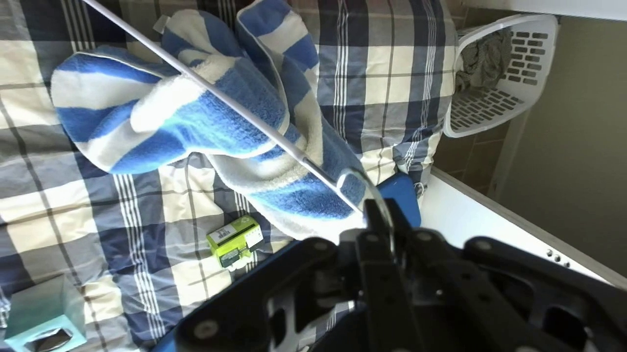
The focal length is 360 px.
**For the spot at (472, 66) and the spot at (471, 38), which is farther from the camera?
A. the spot at (472, 66)
B. the spot at (471, 38)**
A.

**For my depth test, please say which of the spot at (20, 169) and the spot at (480, 278) is the farther object.
A. the spot at (480, 278)
B. the spot at (20, 169)**
B.

**What's the range from the camera to the spot at (379, 136)?
A. 238.9 centimetres
B. 78.8 centimetres
C. 114.0 centimetres
D. 165.1 centimetres**
C.

**Camera-to-spot at (270, 308) range?
A. 9.4 centimetres
B. 16.3 centimetres
C. 5.4 centimetres**
A.

**Depth to the spot at (89, 35), please.
A. 149.0 centimetres
B. 219.3 centimetres
C. 101.2 centimetres
D. 68.7 centimetres**
D.

**Roughly how far is the spot at (472, 66) from the spot at (20, 169) in the actual scene?
A. 172.6 centimetres
B. 329.6 centimetres**
A.

**The spot at (379, 136) is how far from the spot at (89, 35)?
A. 46.3 centimetres
B. 79.2 centimetres
C. 231.6 centimetres
D. 135.4 centimetres**
B.

